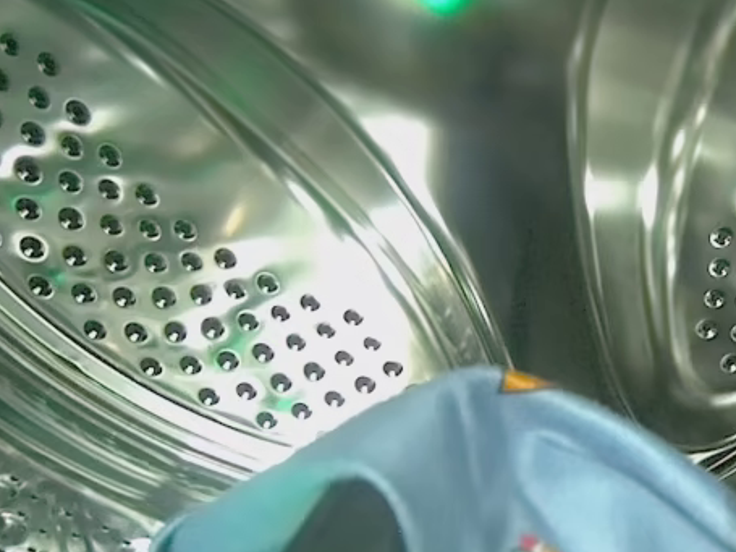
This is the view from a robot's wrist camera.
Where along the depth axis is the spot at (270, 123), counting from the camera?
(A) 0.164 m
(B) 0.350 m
B
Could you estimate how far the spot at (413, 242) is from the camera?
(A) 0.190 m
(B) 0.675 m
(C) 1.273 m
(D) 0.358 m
D
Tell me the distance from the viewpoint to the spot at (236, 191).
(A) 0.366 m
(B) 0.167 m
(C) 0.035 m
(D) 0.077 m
A
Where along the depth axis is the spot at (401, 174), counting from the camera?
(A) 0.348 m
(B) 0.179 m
A
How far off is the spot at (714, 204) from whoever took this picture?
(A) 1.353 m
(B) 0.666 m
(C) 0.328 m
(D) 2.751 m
C
